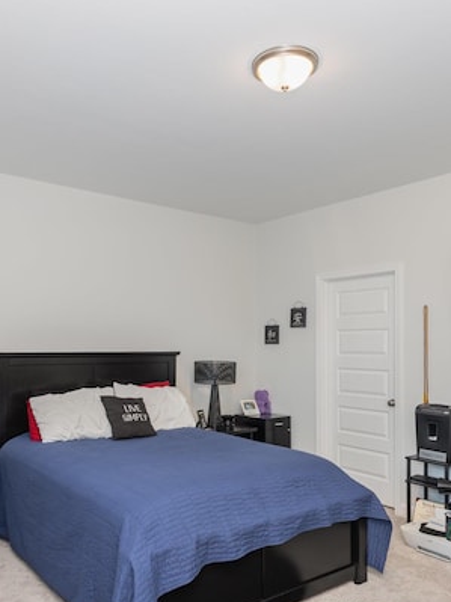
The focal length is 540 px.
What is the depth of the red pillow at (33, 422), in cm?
382.0
